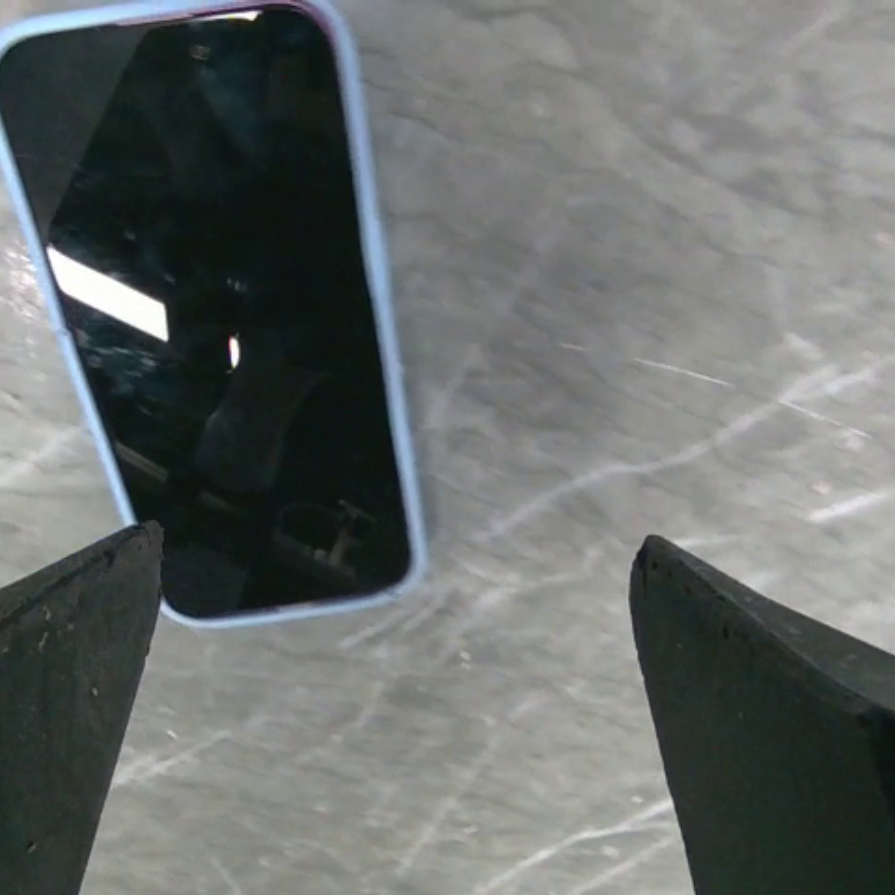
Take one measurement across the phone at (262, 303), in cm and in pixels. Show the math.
Physical size ≈ 7.8 cm
Edge pixels: (59, 333), (388, 286)
Apparent size = √((388 - 59)² + (333 - 286)²) = 332 px
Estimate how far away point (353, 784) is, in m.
0.28
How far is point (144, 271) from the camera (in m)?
0.18
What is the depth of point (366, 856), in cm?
29.4
